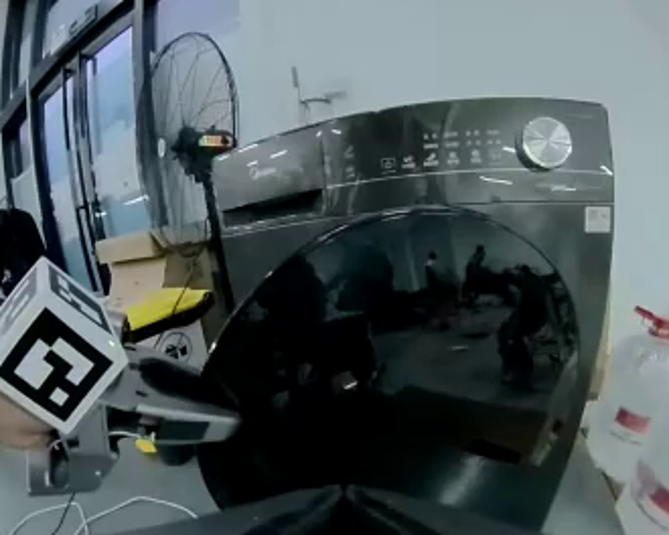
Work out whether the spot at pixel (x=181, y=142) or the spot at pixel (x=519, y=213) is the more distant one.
The spot at pixel (x=181, y=142).
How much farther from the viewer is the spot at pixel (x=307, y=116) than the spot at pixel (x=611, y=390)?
48.7 centimetres.
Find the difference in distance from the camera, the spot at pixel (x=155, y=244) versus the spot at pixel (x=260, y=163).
86.8 centimetres.
